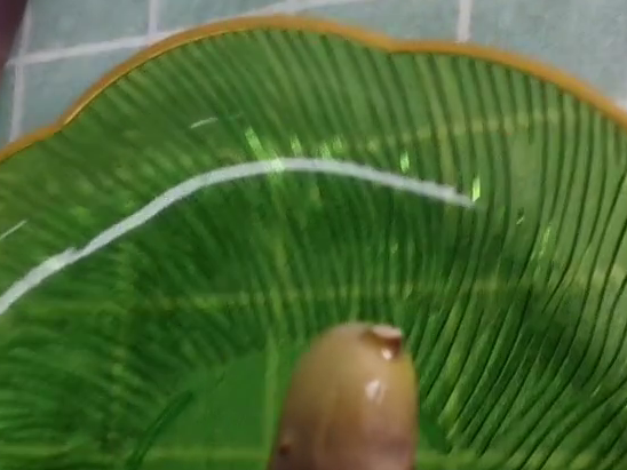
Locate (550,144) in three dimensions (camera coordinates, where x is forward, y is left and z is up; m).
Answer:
(0.227, -0.051, 0.019)

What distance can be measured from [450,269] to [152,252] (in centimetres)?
7.9

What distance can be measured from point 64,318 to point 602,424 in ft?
0.460

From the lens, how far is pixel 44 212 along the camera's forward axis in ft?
0.882

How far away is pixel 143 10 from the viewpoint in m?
0.315

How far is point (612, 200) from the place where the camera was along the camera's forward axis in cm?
22.2

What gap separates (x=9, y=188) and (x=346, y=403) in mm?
185

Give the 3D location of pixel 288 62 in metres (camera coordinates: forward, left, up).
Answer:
(0.246, 0.006, 0.041)

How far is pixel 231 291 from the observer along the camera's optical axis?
10.64 inches

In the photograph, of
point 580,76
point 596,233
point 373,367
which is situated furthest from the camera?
point 580,76

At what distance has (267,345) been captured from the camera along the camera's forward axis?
0.264m

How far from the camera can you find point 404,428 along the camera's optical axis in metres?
0.107

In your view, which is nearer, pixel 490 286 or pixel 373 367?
pixel 373 367

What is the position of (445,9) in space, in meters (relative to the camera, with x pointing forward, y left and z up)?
(0.275, -0.034, 0.058)

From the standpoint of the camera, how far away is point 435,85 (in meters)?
0.236

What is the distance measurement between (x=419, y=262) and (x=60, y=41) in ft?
0.476

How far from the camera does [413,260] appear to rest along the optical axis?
25.2cm

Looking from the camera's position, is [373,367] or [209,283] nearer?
[373,367]

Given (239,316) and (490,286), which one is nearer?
(490,286)

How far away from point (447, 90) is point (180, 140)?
0.224 ft

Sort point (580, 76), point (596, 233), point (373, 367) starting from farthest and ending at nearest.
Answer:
point (580, 76) → point (596, 233) → point (373, 367)

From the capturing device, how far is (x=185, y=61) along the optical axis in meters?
0.253

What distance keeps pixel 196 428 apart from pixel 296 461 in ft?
0.539
